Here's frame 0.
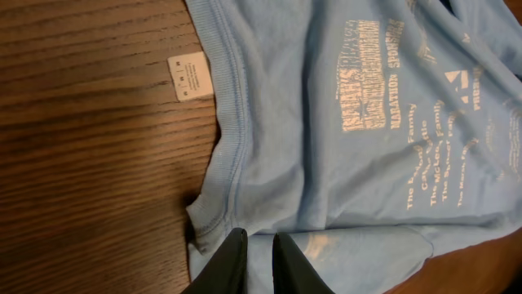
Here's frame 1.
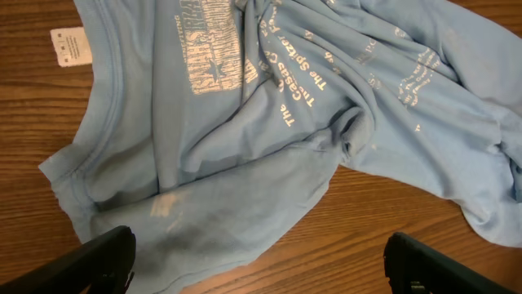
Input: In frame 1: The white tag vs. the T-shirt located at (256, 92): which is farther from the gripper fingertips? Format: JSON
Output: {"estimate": "white tag"}
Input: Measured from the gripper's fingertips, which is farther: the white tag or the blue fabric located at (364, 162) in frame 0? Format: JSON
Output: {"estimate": "blue fabric"}
